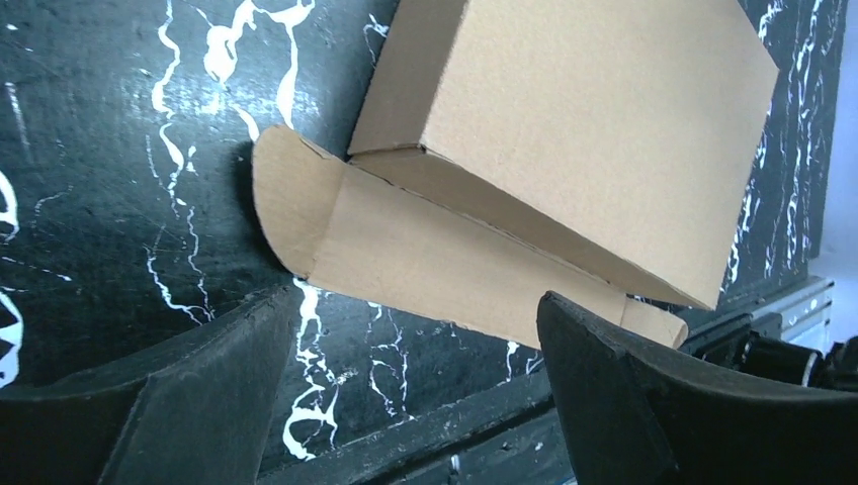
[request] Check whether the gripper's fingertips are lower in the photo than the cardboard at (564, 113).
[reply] Yes.
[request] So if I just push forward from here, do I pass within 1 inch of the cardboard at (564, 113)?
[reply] no
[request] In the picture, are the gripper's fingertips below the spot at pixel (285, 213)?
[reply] Yes.
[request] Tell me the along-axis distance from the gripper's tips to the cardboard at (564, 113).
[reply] Something like 83 millimetres.
